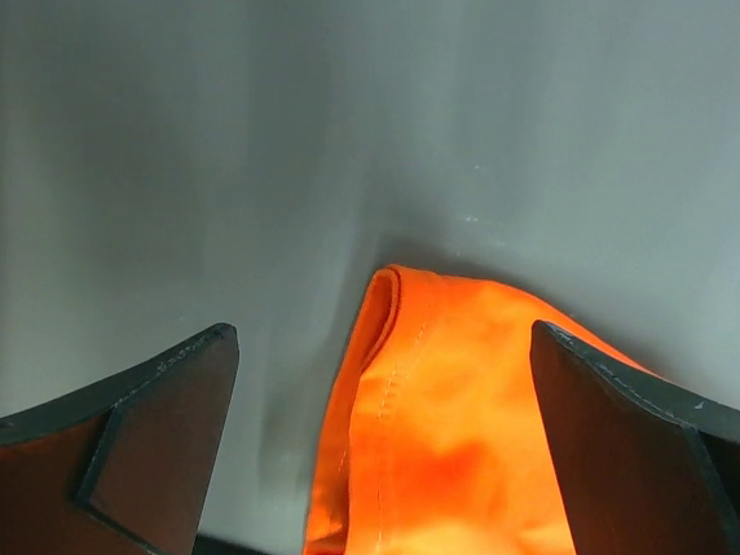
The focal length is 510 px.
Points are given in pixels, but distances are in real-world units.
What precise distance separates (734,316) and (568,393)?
151 mm

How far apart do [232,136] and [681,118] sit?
0.15 m

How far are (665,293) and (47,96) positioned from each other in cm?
22.6

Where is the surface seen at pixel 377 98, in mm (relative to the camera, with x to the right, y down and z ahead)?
(2, -54, 151)

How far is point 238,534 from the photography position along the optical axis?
21.9 cm

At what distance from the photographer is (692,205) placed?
0.19m

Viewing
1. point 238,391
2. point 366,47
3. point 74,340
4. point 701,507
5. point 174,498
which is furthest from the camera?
point 238,391

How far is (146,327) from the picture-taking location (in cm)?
17.0

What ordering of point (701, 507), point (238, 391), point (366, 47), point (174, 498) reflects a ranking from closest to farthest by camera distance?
point (701, 507) < point (174, 498) < point (366, 47) < point (238, 391)

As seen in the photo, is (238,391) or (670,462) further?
(238,391)

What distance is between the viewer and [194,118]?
0.14m

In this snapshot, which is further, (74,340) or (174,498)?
(74,340)

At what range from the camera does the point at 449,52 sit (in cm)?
14.9

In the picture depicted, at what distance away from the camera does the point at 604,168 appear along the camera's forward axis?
175mm

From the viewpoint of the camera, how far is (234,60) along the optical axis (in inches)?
5.52

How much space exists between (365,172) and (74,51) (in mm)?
86

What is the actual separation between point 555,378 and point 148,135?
130 mm

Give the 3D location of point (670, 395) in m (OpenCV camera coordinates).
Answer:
(0.054, 0.021, 0.089)

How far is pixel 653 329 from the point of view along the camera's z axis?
21.1 cm

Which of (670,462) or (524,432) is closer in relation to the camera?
(670,462)

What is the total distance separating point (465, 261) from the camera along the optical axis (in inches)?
7.12

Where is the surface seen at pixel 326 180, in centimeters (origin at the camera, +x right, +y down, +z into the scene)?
(-1.4, -3.1, 16.0)

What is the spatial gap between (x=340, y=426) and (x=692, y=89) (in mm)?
173
